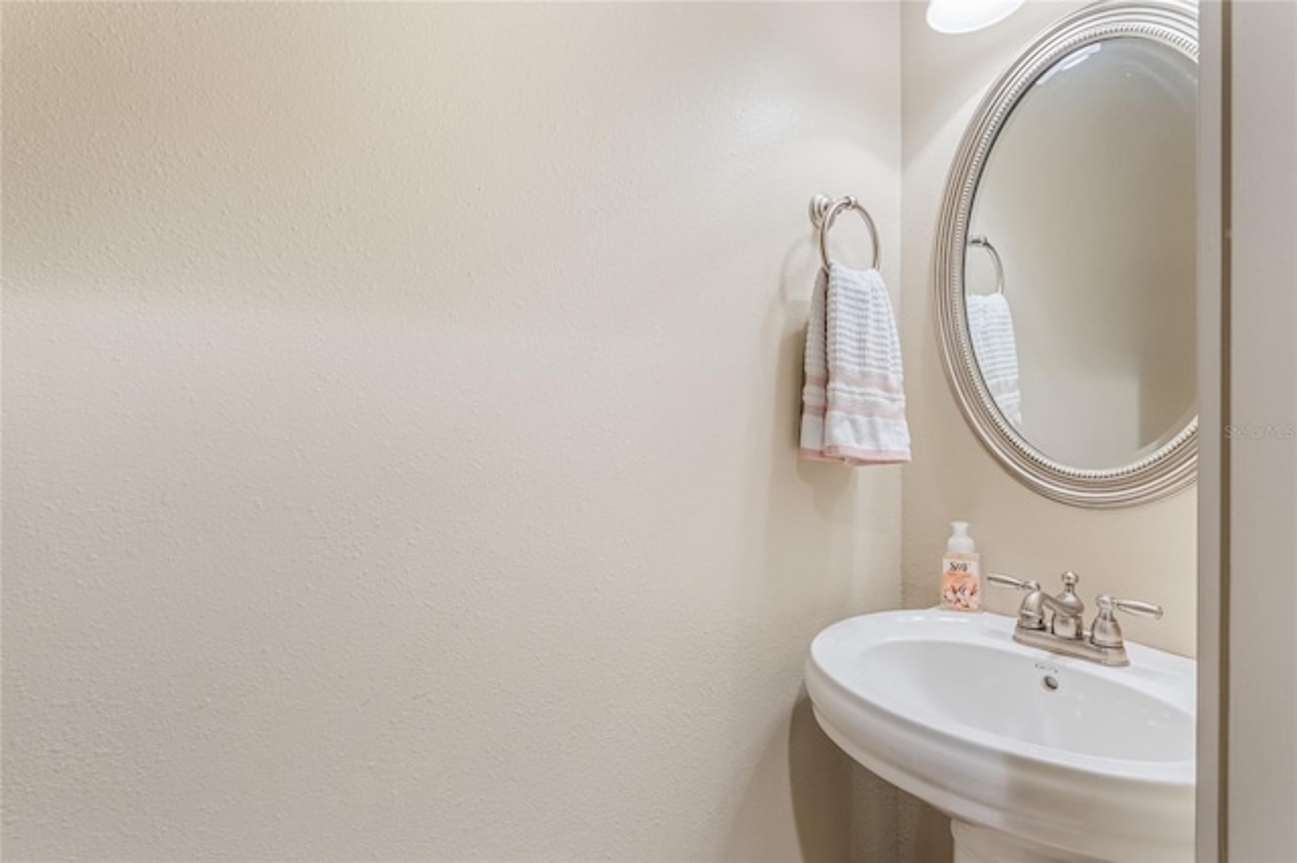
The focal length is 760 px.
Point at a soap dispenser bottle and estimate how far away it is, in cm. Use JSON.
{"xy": [959, 572], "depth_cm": 139.7}
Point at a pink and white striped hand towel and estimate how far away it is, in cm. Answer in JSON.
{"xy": [854, 373], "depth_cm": 131.5}
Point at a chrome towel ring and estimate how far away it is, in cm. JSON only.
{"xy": [829, 213], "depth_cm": 140.1}
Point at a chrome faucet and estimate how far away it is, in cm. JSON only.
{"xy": [1073, 620], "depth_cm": 120.2}
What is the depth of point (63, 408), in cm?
89.6
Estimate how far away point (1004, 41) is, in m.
1.392
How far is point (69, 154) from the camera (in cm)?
89.6
